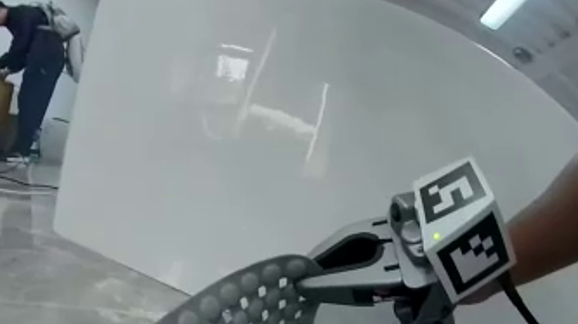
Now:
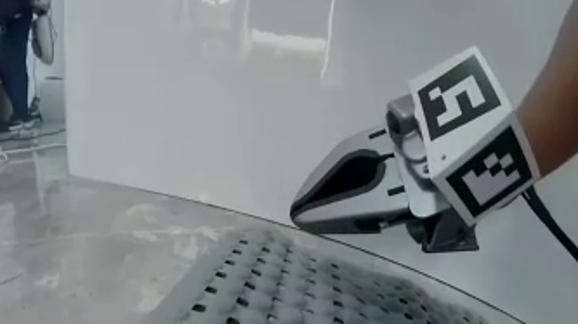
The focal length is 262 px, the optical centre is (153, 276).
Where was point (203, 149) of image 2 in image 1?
[176, 239]
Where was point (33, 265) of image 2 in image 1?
out of view
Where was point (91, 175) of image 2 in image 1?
[72, 237]
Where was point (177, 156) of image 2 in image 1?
[152, 240]
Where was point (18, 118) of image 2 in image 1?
[17, 151]
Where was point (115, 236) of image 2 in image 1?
[81, 311]
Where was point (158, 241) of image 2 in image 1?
[119, 323]
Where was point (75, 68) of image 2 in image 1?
[78, 137]
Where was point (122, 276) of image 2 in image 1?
out of view
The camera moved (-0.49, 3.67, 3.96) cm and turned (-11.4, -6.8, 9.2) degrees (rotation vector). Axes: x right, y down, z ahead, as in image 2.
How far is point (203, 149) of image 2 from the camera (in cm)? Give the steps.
Match in image 1: (176, 239)
Lens distortion: too large to triangulate
Depth by eye ≈ 38.6 cm
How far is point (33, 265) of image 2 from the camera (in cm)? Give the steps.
Match in image 1: out of view, so can't triangulate
Depth by eye ≈ 24.5 cm
